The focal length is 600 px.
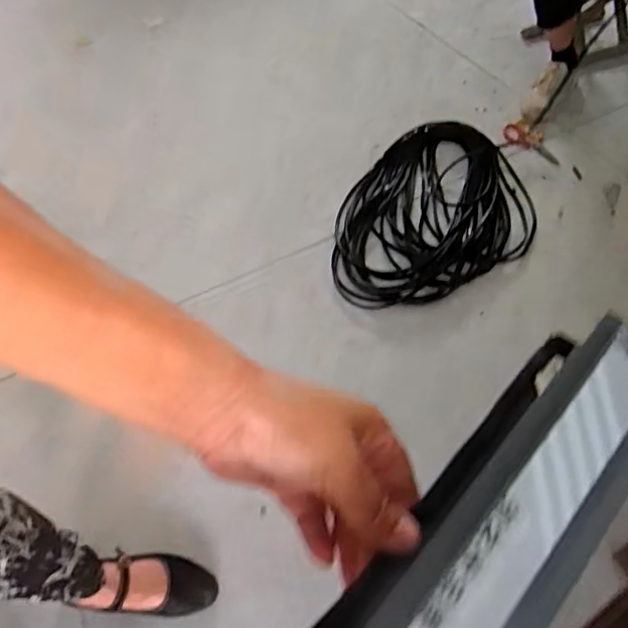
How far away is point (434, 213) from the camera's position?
1.448m

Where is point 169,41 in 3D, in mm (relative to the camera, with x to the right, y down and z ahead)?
(-448, -844, 1850)

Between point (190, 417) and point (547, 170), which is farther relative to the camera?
point (547, 170)

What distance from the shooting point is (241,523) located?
1051 mm

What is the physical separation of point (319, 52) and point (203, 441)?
5.728 ft

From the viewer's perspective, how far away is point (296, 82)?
169.5cm

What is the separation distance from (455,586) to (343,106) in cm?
159.7

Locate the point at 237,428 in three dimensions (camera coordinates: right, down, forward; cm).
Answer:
(-3.5, 5.2, 27.4)

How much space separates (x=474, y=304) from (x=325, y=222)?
408 millimetres

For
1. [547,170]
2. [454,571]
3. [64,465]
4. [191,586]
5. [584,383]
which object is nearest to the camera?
[454,571]

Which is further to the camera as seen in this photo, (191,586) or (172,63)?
(172,63)

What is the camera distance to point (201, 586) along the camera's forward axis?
94.1 cm

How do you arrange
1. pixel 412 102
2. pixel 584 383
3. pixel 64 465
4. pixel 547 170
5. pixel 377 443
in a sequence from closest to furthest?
pixel 584 383 < pixel 377 443 < pixel 64 465 < pixel 547 170 < pixel 412 102

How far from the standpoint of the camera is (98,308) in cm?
27.6

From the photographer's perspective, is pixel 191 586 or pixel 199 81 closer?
pixel 191 586

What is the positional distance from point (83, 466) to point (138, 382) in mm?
952

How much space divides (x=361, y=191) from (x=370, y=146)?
0.184m

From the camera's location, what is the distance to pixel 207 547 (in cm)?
102.9

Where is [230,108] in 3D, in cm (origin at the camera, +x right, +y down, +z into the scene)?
(-23.1, -57.3, 166.2)

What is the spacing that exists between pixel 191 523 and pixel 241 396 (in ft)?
2.857

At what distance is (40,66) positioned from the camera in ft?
6.011

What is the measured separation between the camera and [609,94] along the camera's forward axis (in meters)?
1.673

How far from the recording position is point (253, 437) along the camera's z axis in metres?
0.273
